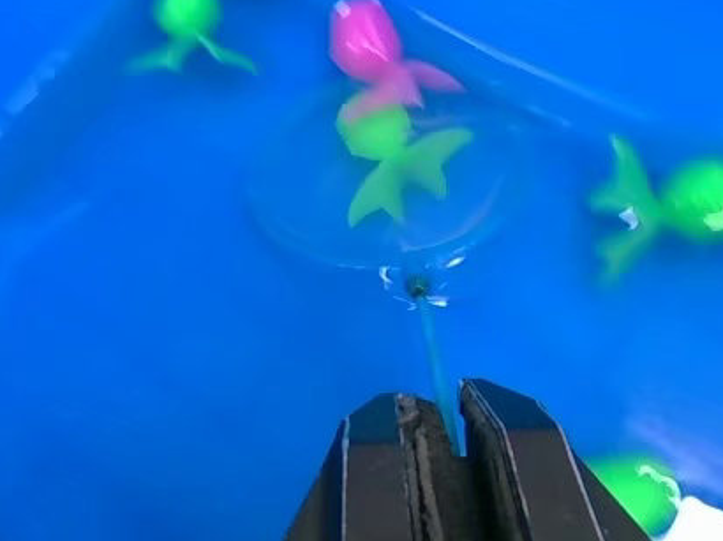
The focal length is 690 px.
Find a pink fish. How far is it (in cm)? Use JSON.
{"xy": [365, 36], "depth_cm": 16.4}
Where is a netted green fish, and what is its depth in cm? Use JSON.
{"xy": [395, 154], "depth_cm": 16.4}
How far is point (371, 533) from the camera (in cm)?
6.3
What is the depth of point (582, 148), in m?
0.152
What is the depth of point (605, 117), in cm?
14.8
